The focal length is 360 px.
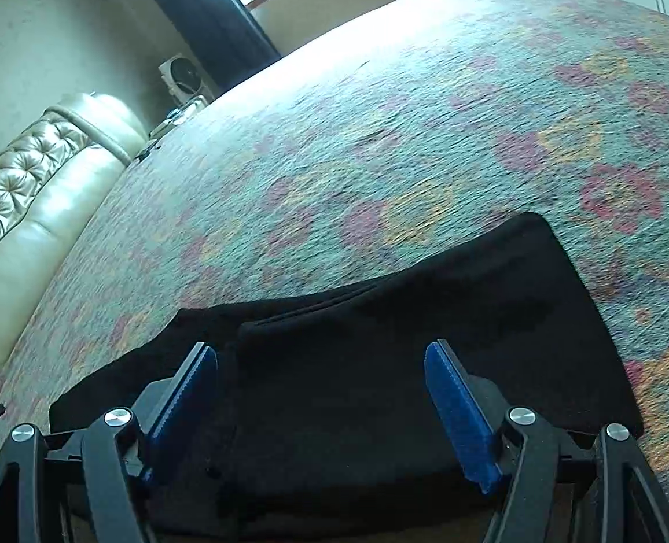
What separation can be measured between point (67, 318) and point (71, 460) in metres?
0.88

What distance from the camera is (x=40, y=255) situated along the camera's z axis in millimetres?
1005

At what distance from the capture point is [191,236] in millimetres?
578

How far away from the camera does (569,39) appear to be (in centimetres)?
41.8

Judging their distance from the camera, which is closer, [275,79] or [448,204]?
[448,204]

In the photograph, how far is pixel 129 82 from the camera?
1888 mm

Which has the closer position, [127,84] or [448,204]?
[448,204]

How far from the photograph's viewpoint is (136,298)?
1.784 ft

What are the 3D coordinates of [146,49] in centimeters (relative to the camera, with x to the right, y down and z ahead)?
(-144.2, -169.3, 205.9)

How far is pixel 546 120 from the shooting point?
330mm

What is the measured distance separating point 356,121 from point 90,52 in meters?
2.29

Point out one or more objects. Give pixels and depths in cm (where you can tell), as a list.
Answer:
- woven bedspread (379, 157): 44.6 cm
- cream tufted leather headboard (3, 226)

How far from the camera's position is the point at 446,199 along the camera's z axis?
33.5 cm

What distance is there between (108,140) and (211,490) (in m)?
1.77

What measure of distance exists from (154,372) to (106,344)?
23.3 centimetres

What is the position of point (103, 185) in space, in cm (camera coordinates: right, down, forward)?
(-106.1, -38.5, 135.3)

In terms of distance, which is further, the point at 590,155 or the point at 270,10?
the point at 270,10

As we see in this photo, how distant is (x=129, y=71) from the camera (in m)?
1.90
